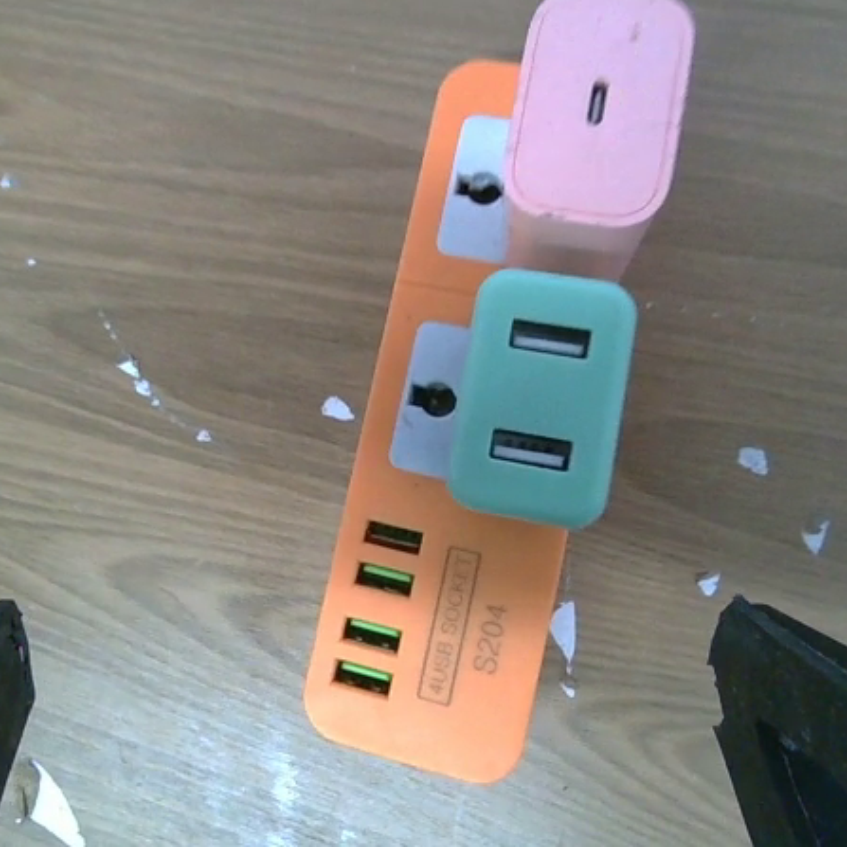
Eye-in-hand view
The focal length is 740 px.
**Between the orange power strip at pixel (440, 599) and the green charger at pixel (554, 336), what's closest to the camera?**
The green charger, I think.

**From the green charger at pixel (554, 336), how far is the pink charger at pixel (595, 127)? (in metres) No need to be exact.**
About 0.04 metres, straight-line.

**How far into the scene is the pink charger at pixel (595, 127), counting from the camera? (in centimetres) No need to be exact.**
I'd say 12 centimetres.

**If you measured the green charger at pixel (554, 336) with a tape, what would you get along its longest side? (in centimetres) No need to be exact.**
Around 4 centimetres, longest side.

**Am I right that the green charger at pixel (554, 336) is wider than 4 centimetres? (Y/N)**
N

